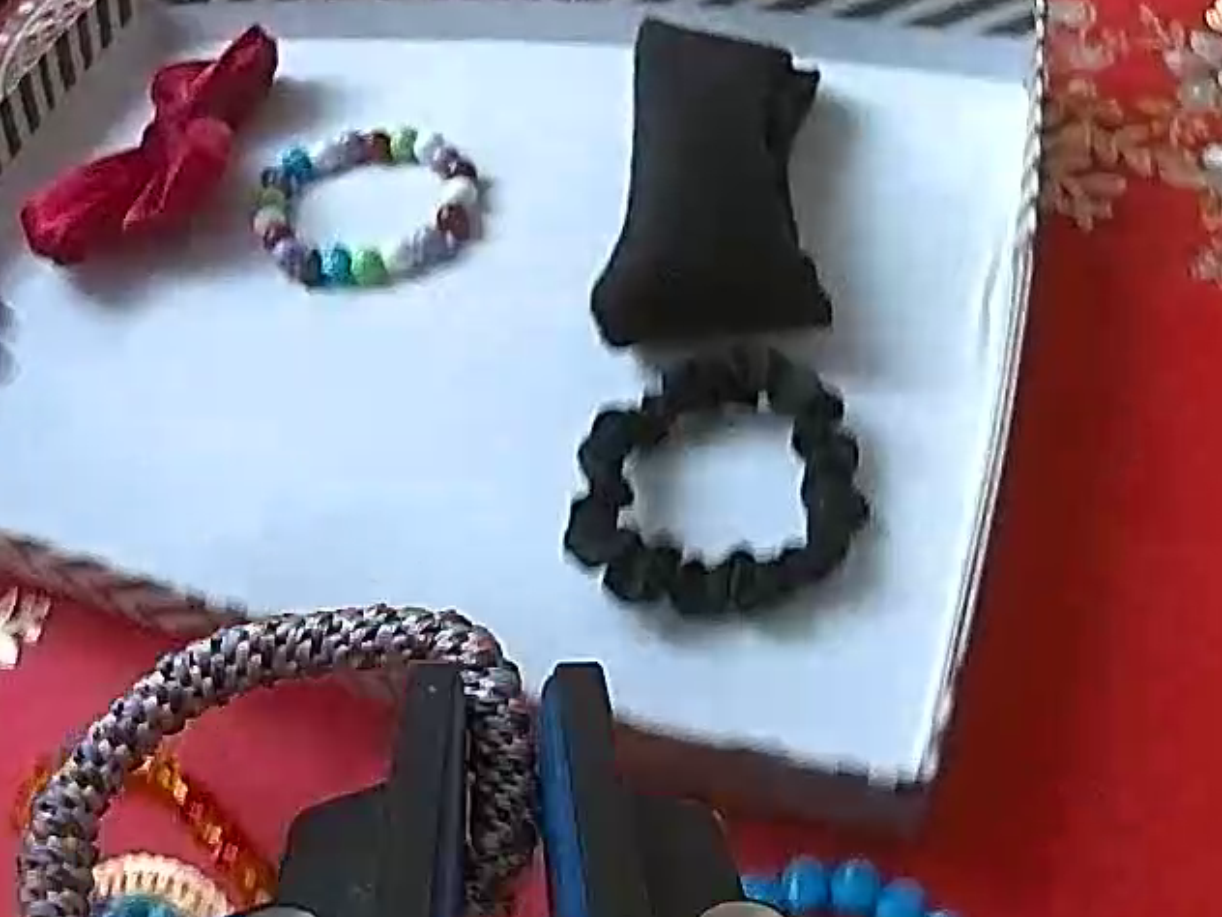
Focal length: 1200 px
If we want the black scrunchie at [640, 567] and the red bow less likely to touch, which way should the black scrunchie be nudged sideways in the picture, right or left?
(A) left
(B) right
B
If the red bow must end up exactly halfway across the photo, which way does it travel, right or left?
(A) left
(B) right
B
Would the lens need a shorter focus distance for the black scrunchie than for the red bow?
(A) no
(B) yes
B
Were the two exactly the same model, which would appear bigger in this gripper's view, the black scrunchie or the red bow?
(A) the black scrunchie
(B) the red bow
A
